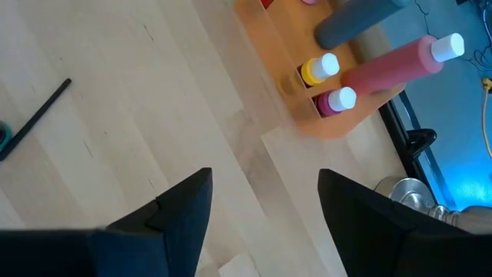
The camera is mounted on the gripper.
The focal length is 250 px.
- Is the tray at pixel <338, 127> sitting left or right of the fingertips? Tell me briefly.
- Pretty sure it's right.
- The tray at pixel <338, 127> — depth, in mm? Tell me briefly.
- Estimated at 378 mm.
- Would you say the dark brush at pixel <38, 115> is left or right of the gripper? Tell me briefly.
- The answer is left.
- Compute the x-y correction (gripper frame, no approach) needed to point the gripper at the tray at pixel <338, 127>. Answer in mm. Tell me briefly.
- Move 131 mm right and 64 mm down.
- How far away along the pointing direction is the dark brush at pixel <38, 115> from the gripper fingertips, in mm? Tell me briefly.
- Approx. 159 mm.
